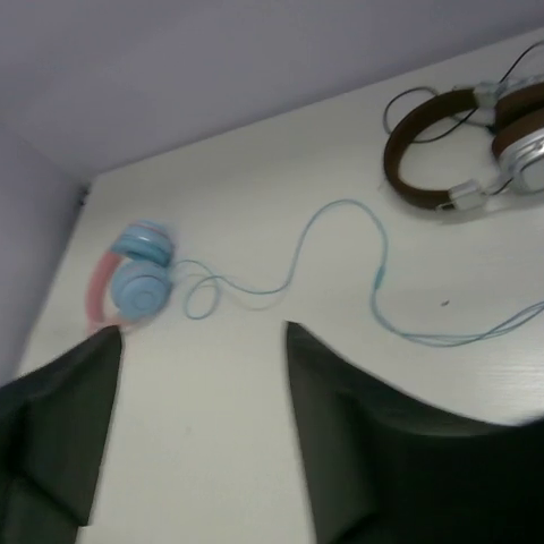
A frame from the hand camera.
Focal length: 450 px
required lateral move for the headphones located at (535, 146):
right
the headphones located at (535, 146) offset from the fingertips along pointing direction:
26 cm
